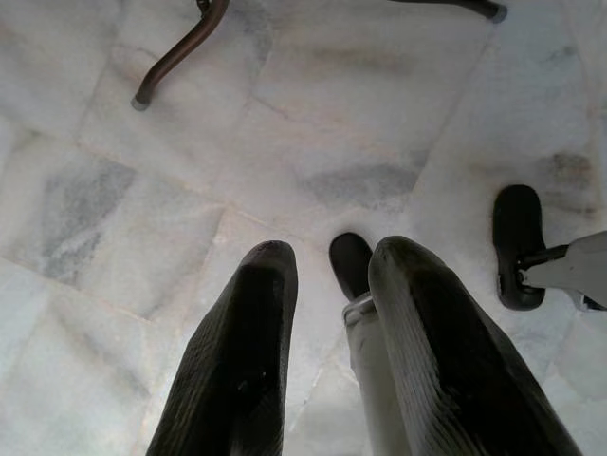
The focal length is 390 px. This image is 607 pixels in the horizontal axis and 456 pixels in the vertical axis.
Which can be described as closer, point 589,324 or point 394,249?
point 394,249

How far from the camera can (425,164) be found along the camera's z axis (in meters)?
0.640

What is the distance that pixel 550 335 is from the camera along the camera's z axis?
0.637 meters

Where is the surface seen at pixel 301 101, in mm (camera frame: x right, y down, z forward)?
(-10, -215, 657)

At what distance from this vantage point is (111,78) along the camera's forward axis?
69.7cm

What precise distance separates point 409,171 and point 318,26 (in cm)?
28.7

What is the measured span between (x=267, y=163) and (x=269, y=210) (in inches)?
3.12

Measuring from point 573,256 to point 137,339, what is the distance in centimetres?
68.8

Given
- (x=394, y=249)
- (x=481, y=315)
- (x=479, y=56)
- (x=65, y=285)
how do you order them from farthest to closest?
(x=65, y=285) → (x=479, y=56) → (x=394, y=249) → (x=481, y=315)

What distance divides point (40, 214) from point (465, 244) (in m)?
0.758

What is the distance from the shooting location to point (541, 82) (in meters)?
0.623

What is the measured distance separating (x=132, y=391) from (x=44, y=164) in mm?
446

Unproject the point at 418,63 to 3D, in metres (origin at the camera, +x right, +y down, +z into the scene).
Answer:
(0.183, -0.272, 0.637)

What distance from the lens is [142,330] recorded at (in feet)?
2.280

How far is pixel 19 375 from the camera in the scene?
2.386ft

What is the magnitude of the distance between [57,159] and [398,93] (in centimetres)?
62.1

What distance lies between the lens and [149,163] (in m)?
0.689

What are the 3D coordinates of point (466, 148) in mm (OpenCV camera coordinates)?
(259, -131, 634)

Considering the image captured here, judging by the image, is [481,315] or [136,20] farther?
[136,20]

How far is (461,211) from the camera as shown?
2.092ft

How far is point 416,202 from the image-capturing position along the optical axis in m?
0.643

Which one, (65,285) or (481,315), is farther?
(65,285)

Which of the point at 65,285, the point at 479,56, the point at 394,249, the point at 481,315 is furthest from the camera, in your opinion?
the point at 65,285
